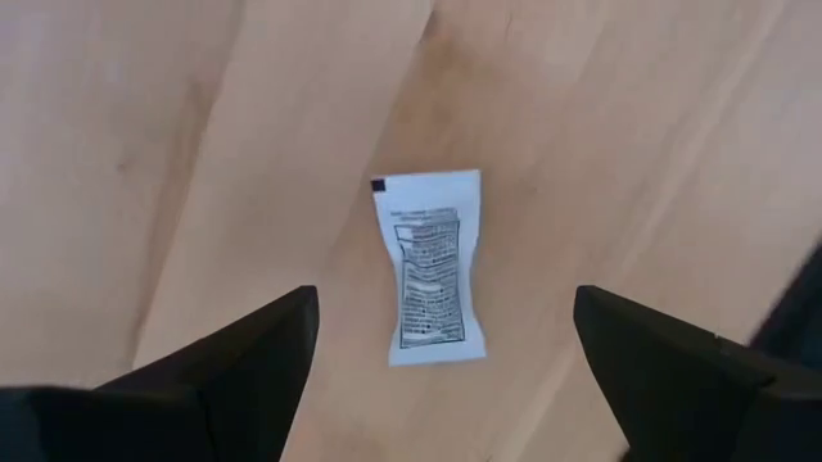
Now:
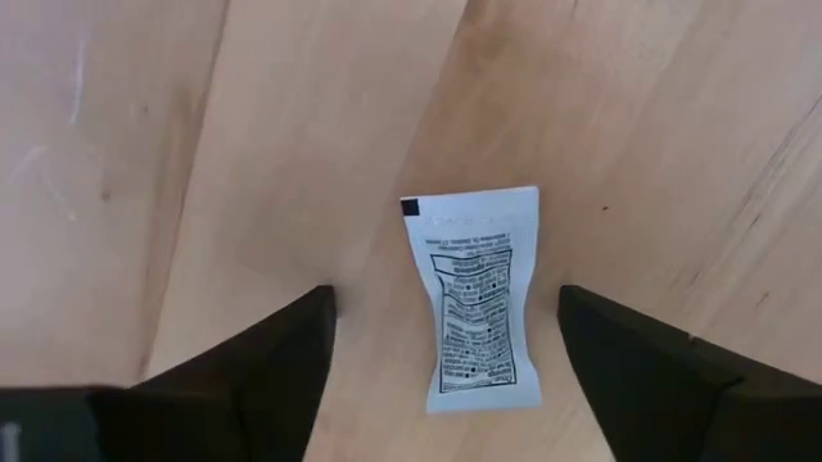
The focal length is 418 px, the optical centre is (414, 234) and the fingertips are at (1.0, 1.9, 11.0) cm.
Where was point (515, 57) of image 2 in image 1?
[462, 68]
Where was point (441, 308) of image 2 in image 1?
[402, 273]
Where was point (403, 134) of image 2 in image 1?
[375, 128]
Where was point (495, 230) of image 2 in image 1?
[446, 204]
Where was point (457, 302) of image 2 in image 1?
[415, 266]
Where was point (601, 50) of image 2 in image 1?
[528, 66]
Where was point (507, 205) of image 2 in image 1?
[456, 185]
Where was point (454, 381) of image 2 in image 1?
[412, 337]
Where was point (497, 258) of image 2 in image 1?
[448, 228]
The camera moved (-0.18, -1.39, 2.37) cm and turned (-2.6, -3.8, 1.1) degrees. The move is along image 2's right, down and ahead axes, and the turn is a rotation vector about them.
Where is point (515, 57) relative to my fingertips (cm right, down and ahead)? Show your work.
Match in image 1: (462, 68)
Lens distortion: small
With the camera's turn undone = (462, 68) rotated by (2.6, 3.8, -1.1) degrees = (488, 43)
Disparity in x = 488 − 515 = -27 px
Pixels from centre = 488 − 414 = 74 px
Depth = (focal length × move right − pixels from centre × move ahead) ÷ disparity = (418 × (-0.18) − 74 × 2.37) ÷ (-27) = (-75.24 − 175.38) ÷ (-27) = -250.62 ÷ (-27) = 9.3 cm
Right of the camera = (x − centre x) × depth ÷ focal length = (515 − 414) × 9.3 ÷ 418 = 2.2 cm
Down from the camera = (y − centre y) × depth ÷ focal length = (57 − 234) × 9.3 ÷ 418 = -3.9 cm
From the fingertips = (right, down, depth) − fingertips = (2.2, -3.9, 9.3) − (1.0, 1.9, 11.0) = (1.2, -5.8, -1.7) cm
Would closing now pinch that exact spot? no
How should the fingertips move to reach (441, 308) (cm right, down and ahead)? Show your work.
Match in image 1: (402, 273)
Lens distortion: small
With the camera's turn undone = (402, 273) rotated by (2.6, 3.8, -1.1) degrees = (430, 254)
Disparity in y = 254 − 308 = -54 px
Pixels from centre = 254 − 234 = 20 px
Depth = (focal length × move down − pixels from centre × move ahead) ÷ disparity = (418 × (-1.39) − 20 × 2.37) ÷ (-54) = (-581.02 − 47.4) ÷ (-54) = -628.42 ÷ (-54) = 11.6 cm
Right of the camera = (x − centre x) × depth ÷ focal length = (441 − 414) × 11.6 ÷ 418 = 0.7 cm
Down from the camera = (y − centre y) × depth ÷ focal length = (308 − 234) × 11.6 ÷ 418 = 2.1 cm
From the fingertips = (right, down, depth) − fingertips = (0.7, 2.1, 11.6) − (1.0, 1.9, 11.0) = (-0.3, 0.2, 0.6) cm
Would closing now pinch that exact spot? maybe
